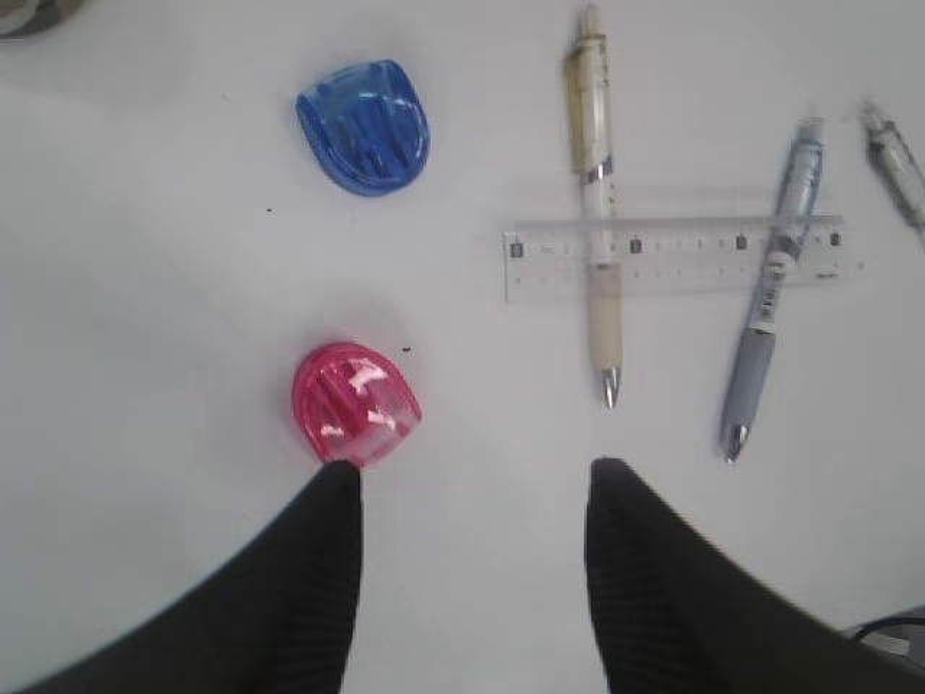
- In the real world, how wide is the blue sharpener at (364, 126)?
1. 3.7cm
2. 7.2cm
- 1.
- Is the breadth of the pink pencil sharpener at (357, 404) smaller than 6cm?
1. Yes
2. No
- 1.
- distance from the pink pencil sharpener at (357, 404) to the blue sharpener at (364, 126)?
1. 4.2cm
2. 18.4cm
3. 38.8cm
4. 8.8cm
- 4.
